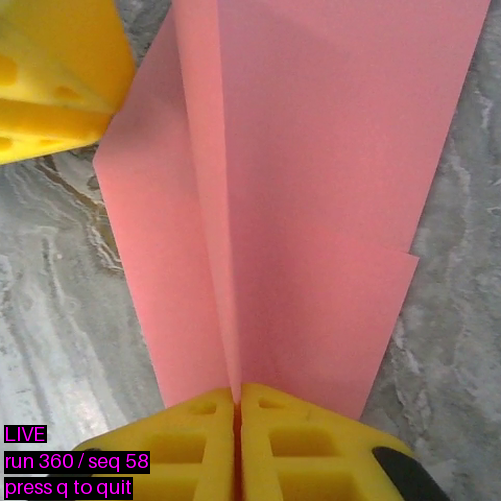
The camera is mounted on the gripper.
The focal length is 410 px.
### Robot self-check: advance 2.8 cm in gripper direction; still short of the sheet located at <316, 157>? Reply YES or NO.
YES

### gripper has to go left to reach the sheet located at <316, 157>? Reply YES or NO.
NO

